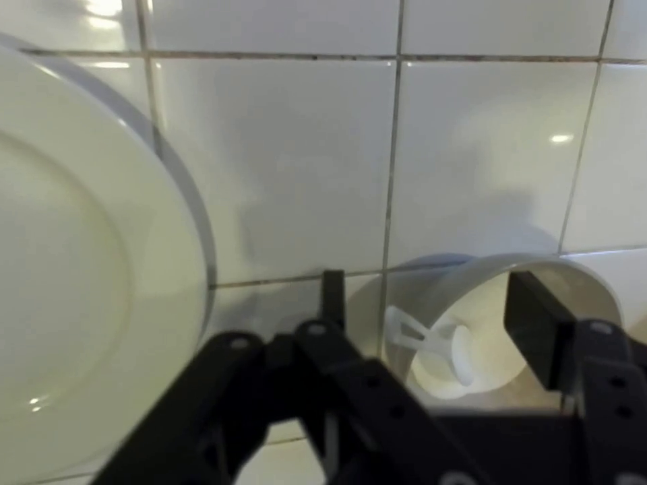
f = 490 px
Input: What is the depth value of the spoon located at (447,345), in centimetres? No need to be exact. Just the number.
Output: 28
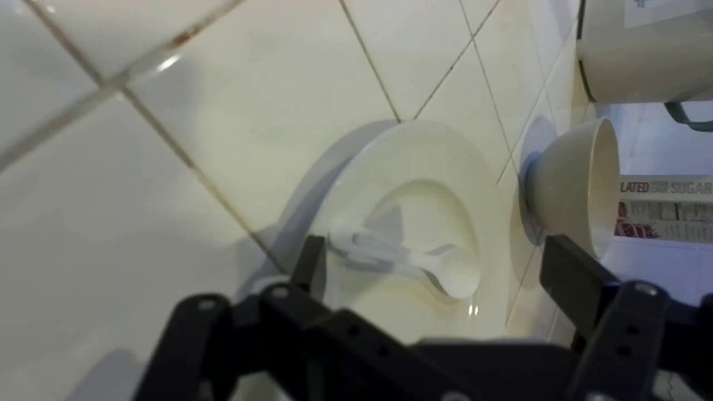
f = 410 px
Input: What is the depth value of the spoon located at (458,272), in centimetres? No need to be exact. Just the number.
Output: 26
